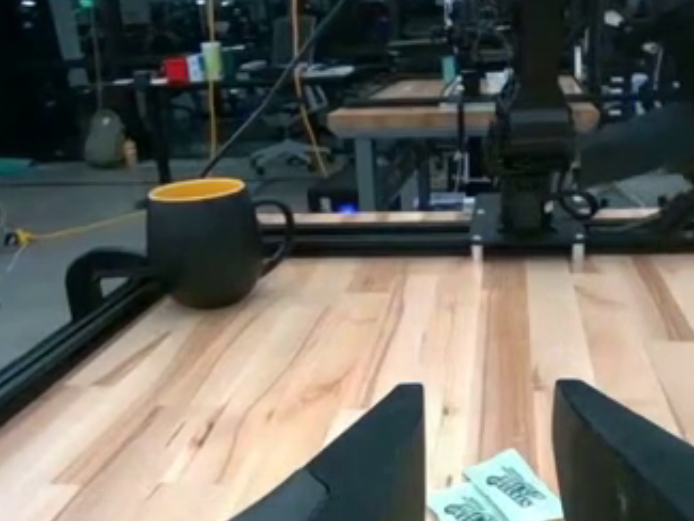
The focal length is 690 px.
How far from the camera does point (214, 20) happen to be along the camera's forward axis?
13.367 feet

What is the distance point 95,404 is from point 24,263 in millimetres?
3426

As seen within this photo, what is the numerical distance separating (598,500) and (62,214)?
14.146 feet

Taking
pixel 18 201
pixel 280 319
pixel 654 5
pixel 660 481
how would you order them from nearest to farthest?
pixel 660 481, pixel 654 5, pixel 280 319, pixel 18 201

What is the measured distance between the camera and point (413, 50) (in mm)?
2637

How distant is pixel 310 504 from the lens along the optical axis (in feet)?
0.215

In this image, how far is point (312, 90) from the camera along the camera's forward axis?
3666mm

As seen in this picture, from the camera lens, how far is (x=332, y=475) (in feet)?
0.237

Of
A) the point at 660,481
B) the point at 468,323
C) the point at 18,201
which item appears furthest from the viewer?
the point at 18,201

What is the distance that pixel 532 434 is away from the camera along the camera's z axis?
1.361 feet

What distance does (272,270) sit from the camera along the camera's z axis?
2.419 feet

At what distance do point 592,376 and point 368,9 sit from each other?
137.34 inches

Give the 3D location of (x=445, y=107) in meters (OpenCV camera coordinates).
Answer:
(0.266, -0.403, 1.835)

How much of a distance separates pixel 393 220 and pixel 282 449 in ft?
1.404

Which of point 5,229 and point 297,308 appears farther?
point 5,229

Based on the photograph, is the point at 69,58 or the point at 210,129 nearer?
the point at 210,129

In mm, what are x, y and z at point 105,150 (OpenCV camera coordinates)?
(-1534, -704, 4726)

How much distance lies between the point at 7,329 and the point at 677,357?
2.847m

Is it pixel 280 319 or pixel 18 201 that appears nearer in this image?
pixel 280 319

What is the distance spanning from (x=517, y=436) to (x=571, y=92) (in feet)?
1.428

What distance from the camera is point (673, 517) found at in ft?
0.201

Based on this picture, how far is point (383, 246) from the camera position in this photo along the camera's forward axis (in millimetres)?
774

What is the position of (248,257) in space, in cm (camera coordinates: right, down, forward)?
(-8.8, -0.2, 66.1)
